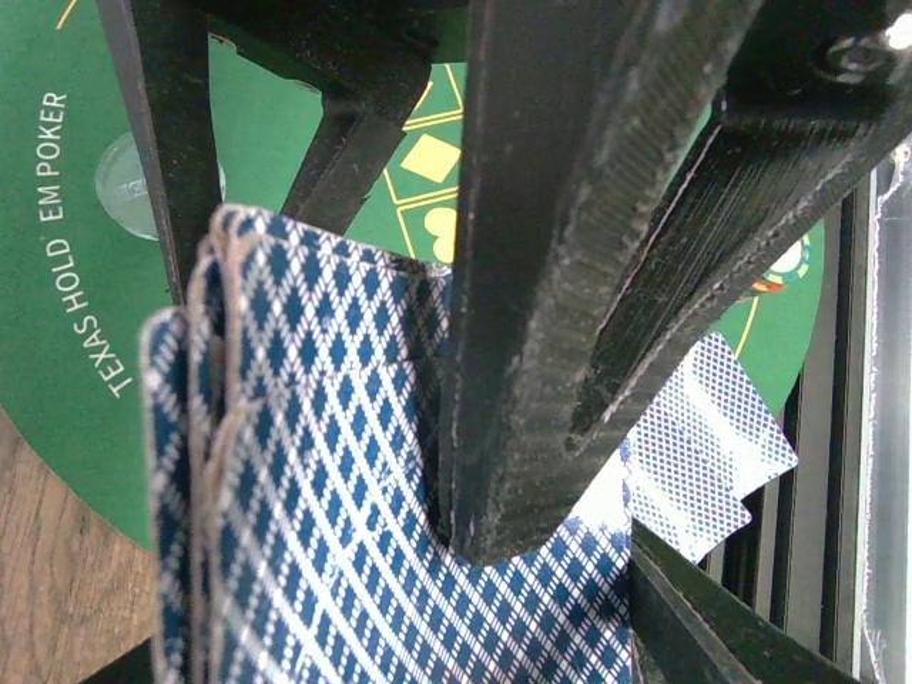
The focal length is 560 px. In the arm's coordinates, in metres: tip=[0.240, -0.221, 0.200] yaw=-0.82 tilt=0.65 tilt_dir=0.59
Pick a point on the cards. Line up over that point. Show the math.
Cards: pixel (327, 499)
Where the gripper would land: (465, 550)
Gap right in the picture ≈ -0.018 m
Gap up in the picture ≈ 0.011 m
Picture right, in the arm's axes = (cos(yaw), sin(yaw)) = (cos(-0.82), sin(-0.82)) = (0.682, -0.731)
Picture up, in the arm's axes = (-sin(yaw), cos(yaw)) = (0.731, 0.682)
Move = gap right × picture right + gap up × picture up = -0.018 × (0.682, -0.731) + 0.011 × (0.731, 0.682) = (-0.004, 0.021) m
Goal = tip + move = (0.240, -0.221) + (-0.004, 0.021) = (0.236, -0.200) m
Distance to move = √((-0.004)² + 0.021²) = 0.021 m
Already lined up (within 0.02 m)? 0.021 ≥ 0.02, so no
